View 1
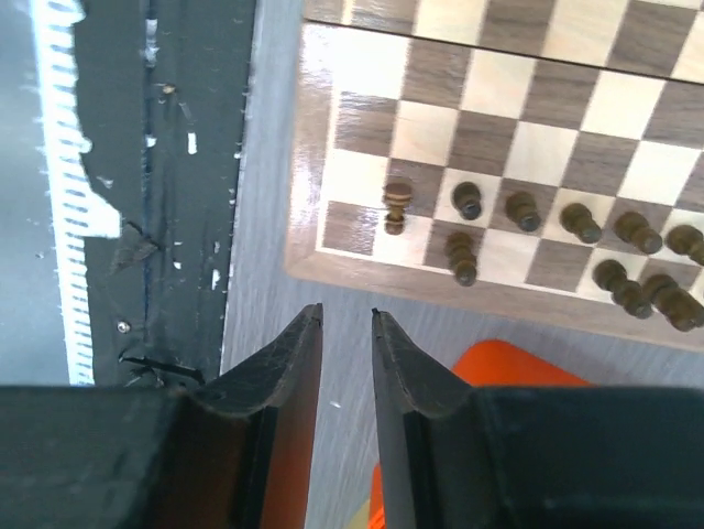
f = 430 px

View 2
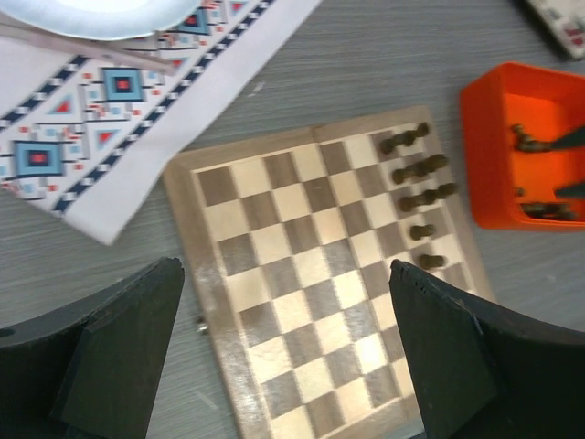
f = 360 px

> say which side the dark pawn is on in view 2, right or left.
Right.
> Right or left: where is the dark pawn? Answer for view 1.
Right.
